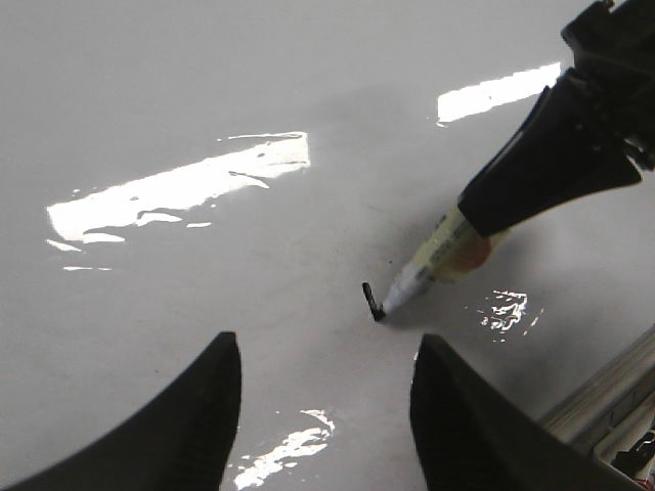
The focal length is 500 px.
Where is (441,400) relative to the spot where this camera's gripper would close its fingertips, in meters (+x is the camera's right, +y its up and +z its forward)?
(0.021, 0.001, -0.024)

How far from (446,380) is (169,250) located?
183 mm

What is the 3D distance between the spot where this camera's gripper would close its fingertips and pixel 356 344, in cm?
14.7

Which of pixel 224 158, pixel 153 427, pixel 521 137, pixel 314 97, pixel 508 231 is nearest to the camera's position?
pixel 153 427

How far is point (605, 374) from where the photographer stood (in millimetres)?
315

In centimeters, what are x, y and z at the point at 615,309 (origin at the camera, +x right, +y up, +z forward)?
(19.1, -5.6, 33.9)

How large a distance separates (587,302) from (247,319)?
227mm

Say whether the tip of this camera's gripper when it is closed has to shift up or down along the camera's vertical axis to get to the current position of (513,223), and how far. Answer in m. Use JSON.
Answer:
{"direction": "up", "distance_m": 0.034}

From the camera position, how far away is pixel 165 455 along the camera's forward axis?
6.7 cm

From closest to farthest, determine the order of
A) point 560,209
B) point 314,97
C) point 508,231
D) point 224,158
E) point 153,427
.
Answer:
point 153,427, point 508,231, point 224,158, point 314,97, point 560,209

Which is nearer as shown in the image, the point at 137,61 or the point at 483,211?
the point at 483,211

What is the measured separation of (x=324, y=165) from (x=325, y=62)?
78 millimetres

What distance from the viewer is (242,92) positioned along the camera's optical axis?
29.7cm

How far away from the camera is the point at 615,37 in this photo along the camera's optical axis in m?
0.19

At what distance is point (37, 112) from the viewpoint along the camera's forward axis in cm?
24.8

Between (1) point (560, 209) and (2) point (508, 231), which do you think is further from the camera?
(1) point (560, 209)

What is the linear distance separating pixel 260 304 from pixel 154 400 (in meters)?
0.17

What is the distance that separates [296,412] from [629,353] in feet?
0.76

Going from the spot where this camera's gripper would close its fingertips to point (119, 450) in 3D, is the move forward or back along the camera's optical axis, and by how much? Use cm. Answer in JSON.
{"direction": "back", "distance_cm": 4.8}

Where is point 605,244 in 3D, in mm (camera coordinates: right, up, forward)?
(196, -14, 361)

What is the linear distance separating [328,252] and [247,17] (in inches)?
6.36

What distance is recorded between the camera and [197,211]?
0.844 ft

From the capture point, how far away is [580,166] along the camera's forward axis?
8.21 inches

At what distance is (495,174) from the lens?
0.23 metres

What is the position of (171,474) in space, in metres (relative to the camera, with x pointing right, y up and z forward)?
(-0.021, -0.033, 0.068)

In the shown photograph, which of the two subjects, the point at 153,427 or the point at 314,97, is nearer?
the point at 153,427

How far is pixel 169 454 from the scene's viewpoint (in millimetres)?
68
